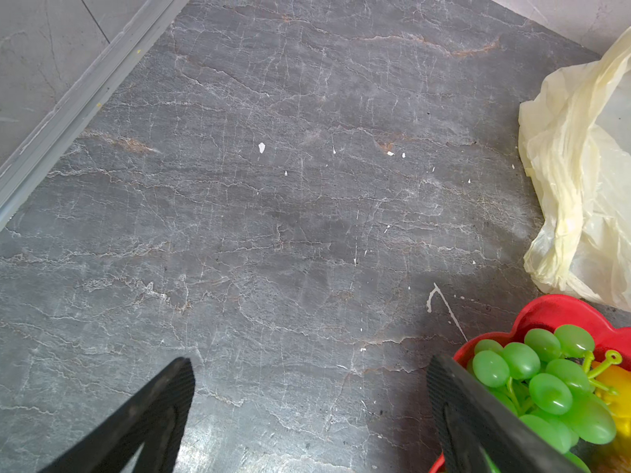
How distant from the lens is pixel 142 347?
0.203 meters

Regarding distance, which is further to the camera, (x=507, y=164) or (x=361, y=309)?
(x=507, y=164)

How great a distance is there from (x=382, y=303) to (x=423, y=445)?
104 mm

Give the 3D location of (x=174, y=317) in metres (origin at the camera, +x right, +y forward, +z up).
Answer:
(-0.111, 0.211, -0.060)

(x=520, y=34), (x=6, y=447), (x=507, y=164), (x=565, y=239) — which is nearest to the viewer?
(x=6, y=447)

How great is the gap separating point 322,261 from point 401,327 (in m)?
0.086

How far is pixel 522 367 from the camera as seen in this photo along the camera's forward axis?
0.567ft

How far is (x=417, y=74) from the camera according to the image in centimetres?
29.7

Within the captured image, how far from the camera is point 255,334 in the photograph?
0.216 meters

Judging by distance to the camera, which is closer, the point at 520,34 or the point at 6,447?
the point at 6,447

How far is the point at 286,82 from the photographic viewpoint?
0.893 feet

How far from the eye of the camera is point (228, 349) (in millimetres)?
211

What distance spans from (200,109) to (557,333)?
0.345 metres

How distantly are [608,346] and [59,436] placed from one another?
39.0cm

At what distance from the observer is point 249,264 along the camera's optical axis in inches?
8.95

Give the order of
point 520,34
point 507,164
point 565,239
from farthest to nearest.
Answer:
point 520,34 → point 507,164 → point 565,239

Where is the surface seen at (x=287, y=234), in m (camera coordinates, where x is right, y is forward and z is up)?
(-0.025, 0.237, 0.002)

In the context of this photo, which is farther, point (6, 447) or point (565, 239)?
point (565, 239)

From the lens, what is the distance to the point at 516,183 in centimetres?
28.2

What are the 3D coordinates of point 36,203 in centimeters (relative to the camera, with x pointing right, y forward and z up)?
(-23.2, 21.6, 2.5)

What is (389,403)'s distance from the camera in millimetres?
218

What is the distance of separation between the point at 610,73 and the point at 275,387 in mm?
322

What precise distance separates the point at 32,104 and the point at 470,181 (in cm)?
45.7
